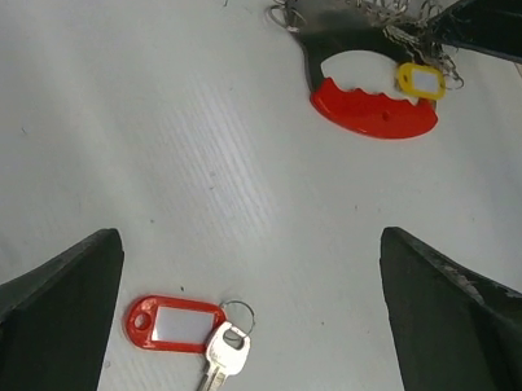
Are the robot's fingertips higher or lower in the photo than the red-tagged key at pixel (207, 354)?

Higher

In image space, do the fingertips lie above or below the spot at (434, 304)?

Above

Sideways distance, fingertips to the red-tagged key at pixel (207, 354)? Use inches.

Left by 0.7 inches

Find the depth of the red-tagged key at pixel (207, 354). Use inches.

8.7 inches

